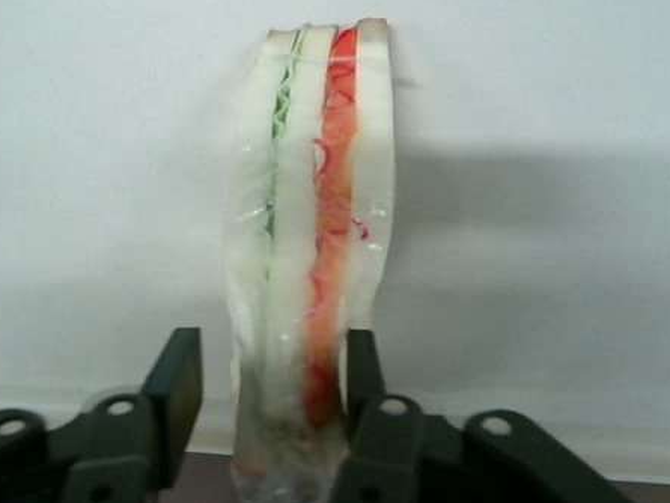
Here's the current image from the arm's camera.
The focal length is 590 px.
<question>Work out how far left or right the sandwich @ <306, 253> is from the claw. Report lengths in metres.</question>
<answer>Right by 0.009 m</answer>
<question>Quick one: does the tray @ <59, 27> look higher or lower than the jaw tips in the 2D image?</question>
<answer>Higher</answer>
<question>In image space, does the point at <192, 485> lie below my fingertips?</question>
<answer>Yes</answer>
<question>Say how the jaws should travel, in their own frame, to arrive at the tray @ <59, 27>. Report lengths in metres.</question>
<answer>Left by 0.087 m, up by 0.096 m, forward by 0.077 m</answer>
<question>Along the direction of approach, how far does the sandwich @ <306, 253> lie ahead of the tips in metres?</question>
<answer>0.008 m</answer>
